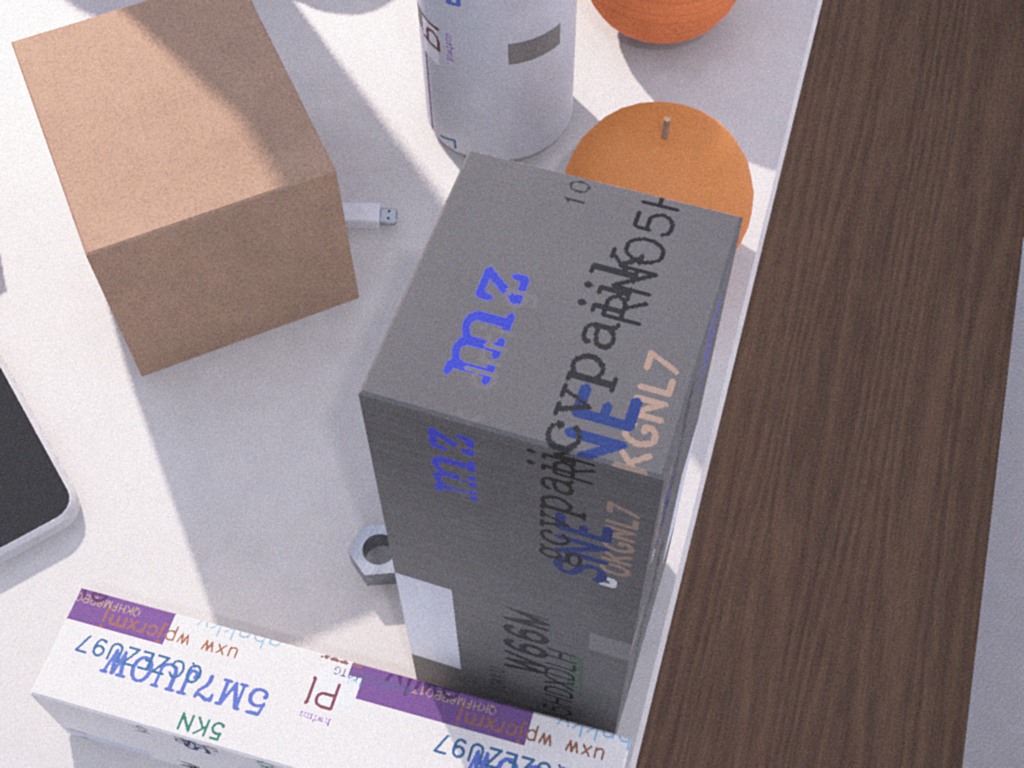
Q: Say whether the plug at pixel 368,215 is located less than 8.9 inches from the camera that shot this.
A: No
Q: how far away is the nut at pixel 360,553 from the camera in this shot
[inches] Roughly is fine. Reply in plain English.
A: 19 inches.
Q: Tell me whether the box at pixel 543,429 is closer to the camera than the spot at pixel 726,518.
A: Yes
Q: Which has more distance from the camera: the spot at pixel 223,280 or the spot at pixel 760,105? Reply in plain English.
A: That would be the spot at pixel 760,105.
